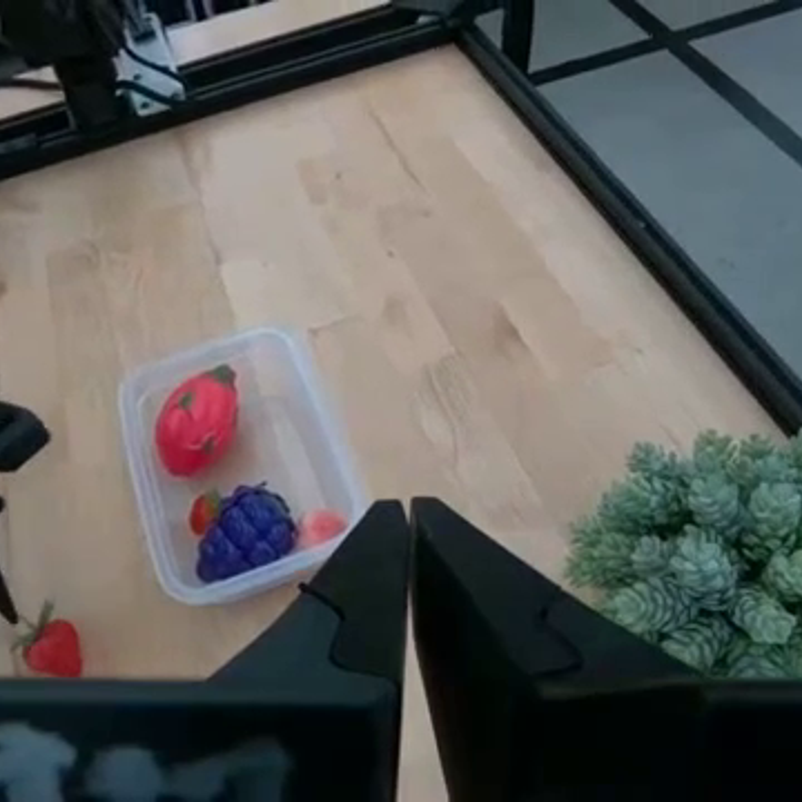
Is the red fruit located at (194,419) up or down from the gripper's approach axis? Down
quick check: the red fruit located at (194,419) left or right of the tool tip Left
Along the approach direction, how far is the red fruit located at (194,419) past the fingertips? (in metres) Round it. 0.33 metres
